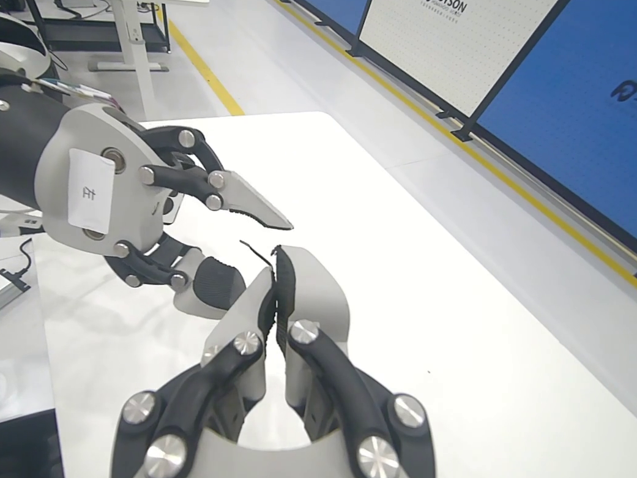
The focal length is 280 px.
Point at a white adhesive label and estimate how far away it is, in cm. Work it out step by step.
Location: (90, 185)
Edge pixels: (89, 229), (92, 153)
Apparent size = √((92 − 89)² + (229 − 153)²) = 76 px
True size ≈ 3.7 cm
Distance from the camera = focal length × true size ÷ apparent size = 280 × 3.7 ÷ 76 = 13.6 cm
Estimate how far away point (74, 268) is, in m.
0.308
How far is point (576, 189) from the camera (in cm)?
166.2
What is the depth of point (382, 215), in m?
0.472
